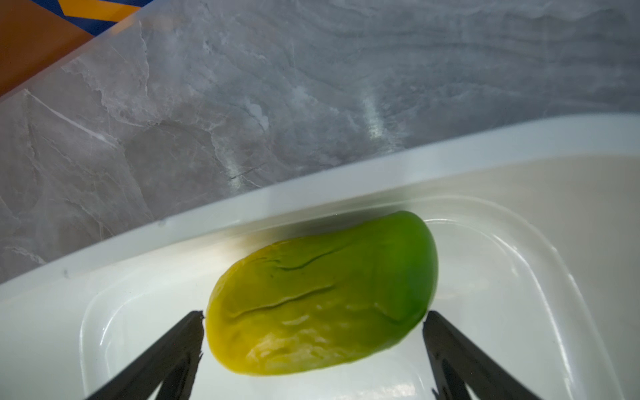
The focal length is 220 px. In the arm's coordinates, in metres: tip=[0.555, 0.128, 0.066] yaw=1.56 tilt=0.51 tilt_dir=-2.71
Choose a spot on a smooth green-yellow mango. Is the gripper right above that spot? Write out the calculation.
Smooth green-yellow mango: at (323, 299)
Where the gripper would land: (314, 323)
Gap right in the image ≈ 0.004 m
Gap up in the image ≈ 0.011 m
Image right, in the arm's axes = (cos(yaw), sin(yaw)) = (cos(1.56), sin(1.56)) = (0.011, 1.000)
Image up, in the arm's axes = (-sin(yaw), cos(yaw)) = (-1.000, 0.011)
Move = gap right * image right + gap up * image up = 0.004 * (0.011, 1.000) + 0.011 * (-1.000, 0.011) = (-0.011, 0.004) m
Goal = tip + move = (0.555, 0.128) + (-0.011, 0.004) = (0.544, 0.132) m
Length of the move = sqrt((-0.011)^2 + 0.004^2) = 0.012 m
Lined up (within 0.02 m)? 0.012 < 0.02, so yes
